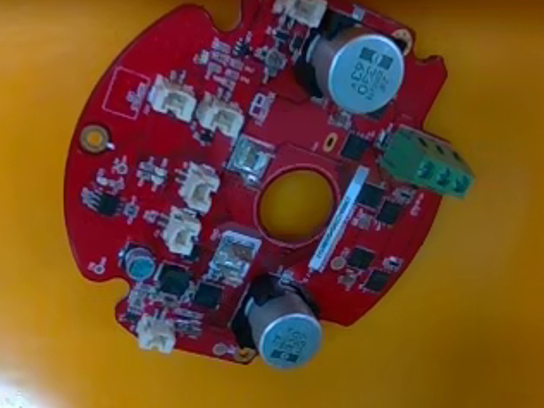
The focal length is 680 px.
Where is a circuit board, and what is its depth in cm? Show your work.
Pixel: (260, 178)
Endpoints: (115, 311), (402, 24)
Span in pixels = √((402 − 115)² + (311 − 24)²) = 406 px
Real span ≈ 9.2 cm
Depth = focal length × real span / span in pixels = 680 × 9.2 / 406 = 15.4 cm
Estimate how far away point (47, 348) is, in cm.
18.2
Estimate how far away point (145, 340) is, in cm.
16.1
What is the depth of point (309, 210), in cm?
16.1
